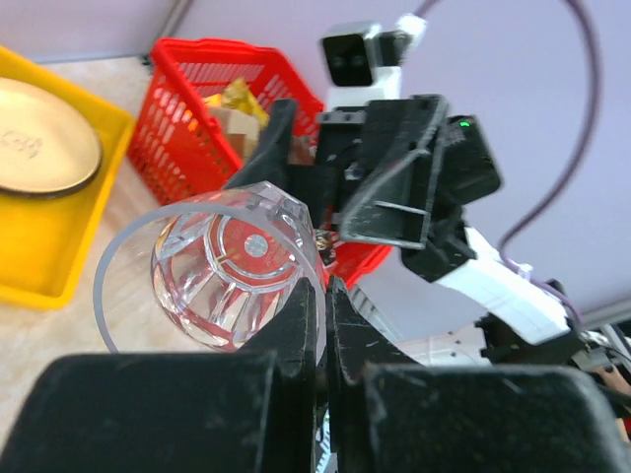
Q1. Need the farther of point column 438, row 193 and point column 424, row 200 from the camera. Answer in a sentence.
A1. My answer is point column 438, row 193.

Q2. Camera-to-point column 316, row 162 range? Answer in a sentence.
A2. It's 0.318 m away.

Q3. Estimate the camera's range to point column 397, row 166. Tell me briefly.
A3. Looks like 0.229 m.

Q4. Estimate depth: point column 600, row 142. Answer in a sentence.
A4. It's about 0.644 m away.

